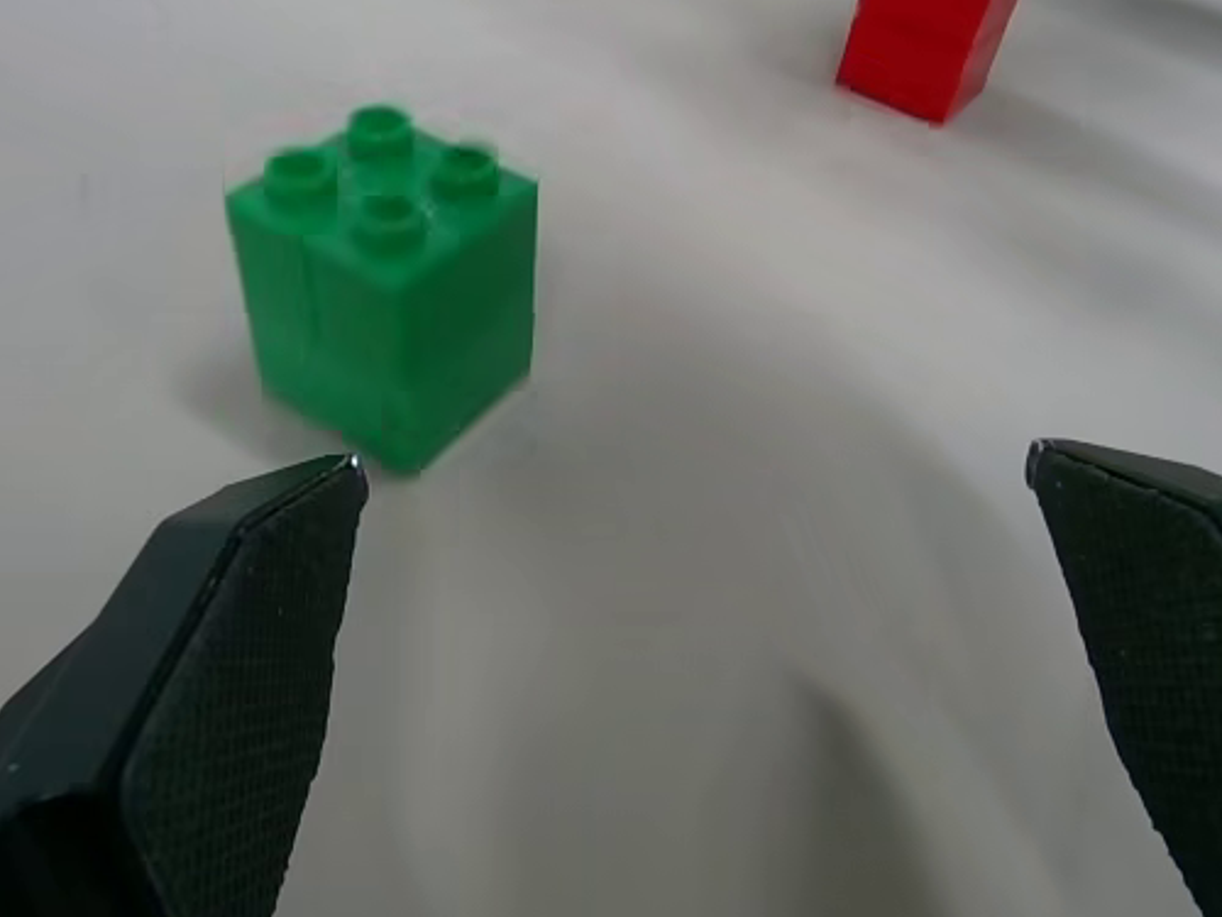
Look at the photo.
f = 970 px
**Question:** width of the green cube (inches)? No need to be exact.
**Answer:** approximately 2 inches

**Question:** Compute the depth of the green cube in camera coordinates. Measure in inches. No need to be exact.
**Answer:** approximately 5 inches

